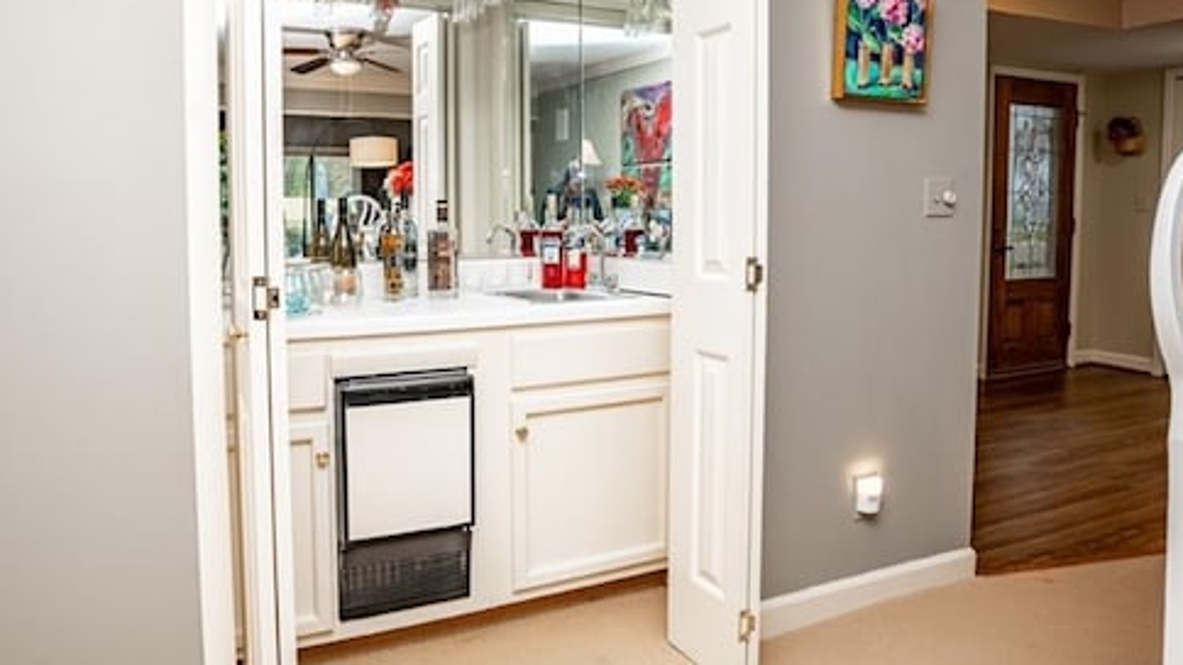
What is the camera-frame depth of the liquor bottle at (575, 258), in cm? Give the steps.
Edges: (575, 227), (575, 290)
Real span across the line of sight ~ 22.6 cm
Span in the image = 290 - 227 = 63 px
Focal length ~ 850 px
Distance = focal length * real span / span in the image = 850 * 22.6 / 63 = 304.9 cm
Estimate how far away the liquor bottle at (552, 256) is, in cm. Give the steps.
Edges: (550, 230), (551, 290)
Real span across the line of sight ~ 21.5 cm
Span in the image = sqrt((551 - 550)**2 + (290 - 230)**2) = 60 px
Distance = focal length * real span / span in the image = 850 * 21.5 / 60 = 304.6 cm
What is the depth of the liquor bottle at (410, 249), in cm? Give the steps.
Edges: (409, 203), (412, 296)
Real span across the line of sight ~ 32.8 cm
Span in the image = sqrt((412 - 409)**2 + (296 - 203)**2) = 93 px
Distance = focal length * real span / span in the image = 850 * 32.8 / 93 = 299.8 cm
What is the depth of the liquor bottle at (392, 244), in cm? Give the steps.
Edges: (392, 201), (392, 299)
Real span across the line of sight ~ 31.6 cm
Span in the image = 299 - 201 = 98 px
Distance = focal length * real span / span in the image = 850 * 31.6 / 98 = 274.1 cm
